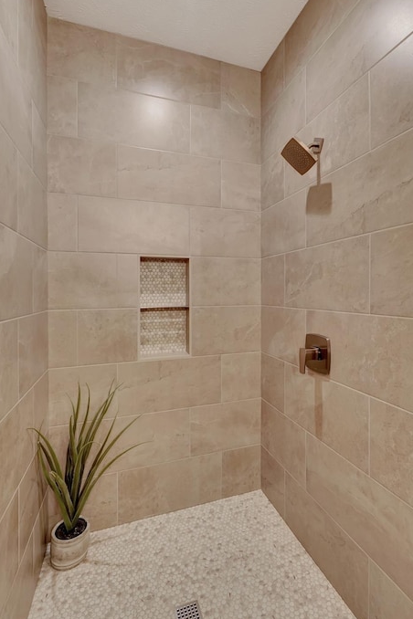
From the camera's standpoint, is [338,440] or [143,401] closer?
[338,440]

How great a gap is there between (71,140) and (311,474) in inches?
72.5

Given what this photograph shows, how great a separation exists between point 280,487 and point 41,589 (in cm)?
107

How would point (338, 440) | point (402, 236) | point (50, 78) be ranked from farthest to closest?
point (50, 78), point (338, 440), point (402, 236)

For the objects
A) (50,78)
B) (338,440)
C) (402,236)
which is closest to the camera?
(402,236)

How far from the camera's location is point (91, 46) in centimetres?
146

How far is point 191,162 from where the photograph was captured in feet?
5.31

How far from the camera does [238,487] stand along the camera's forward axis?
5.94ft

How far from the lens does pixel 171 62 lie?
156 centimetres

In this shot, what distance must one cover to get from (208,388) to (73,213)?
1105 mm

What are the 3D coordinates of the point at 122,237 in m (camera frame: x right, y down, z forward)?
(-0.40, -0.36, 1.55)

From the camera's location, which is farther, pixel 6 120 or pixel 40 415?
pixel 40 415

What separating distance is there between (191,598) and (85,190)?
5.69 feet

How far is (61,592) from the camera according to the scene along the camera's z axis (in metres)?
1.29

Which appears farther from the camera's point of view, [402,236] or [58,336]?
[58,336]

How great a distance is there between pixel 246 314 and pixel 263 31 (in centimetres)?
141

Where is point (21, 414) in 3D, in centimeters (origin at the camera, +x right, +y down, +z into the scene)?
(-61, 34, 110)

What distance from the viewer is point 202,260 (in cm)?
167

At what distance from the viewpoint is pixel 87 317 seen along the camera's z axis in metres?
1.53

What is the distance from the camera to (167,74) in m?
1.56

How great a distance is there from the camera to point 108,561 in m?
1.42

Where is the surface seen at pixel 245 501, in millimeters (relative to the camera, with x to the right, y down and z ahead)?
(221, 1036, 1758)

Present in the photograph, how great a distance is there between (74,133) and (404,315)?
1566 mm
